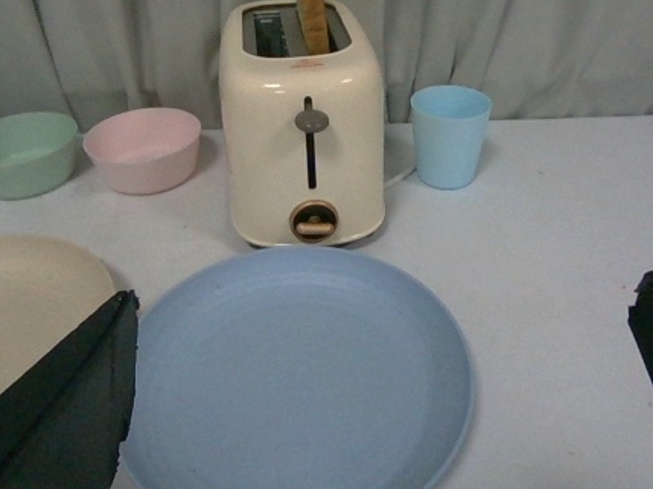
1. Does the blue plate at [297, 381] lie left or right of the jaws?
left
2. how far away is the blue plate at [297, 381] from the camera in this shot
0.392 meters
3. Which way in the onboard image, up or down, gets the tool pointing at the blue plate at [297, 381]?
down
